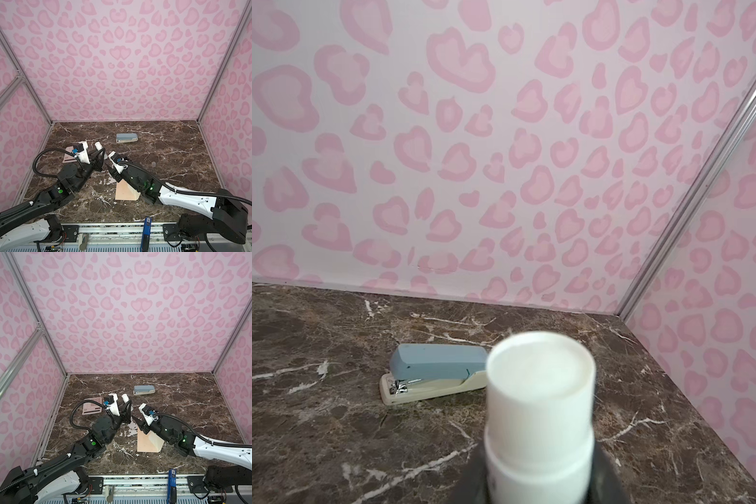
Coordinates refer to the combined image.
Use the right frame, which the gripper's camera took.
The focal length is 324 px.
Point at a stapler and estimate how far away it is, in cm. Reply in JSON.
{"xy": [436, 372], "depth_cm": 41.7}
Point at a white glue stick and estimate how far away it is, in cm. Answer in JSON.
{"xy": [538, 423], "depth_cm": 6.2}
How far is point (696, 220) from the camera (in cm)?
80.2
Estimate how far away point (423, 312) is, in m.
0.567
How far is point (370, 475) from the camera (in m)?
0.334
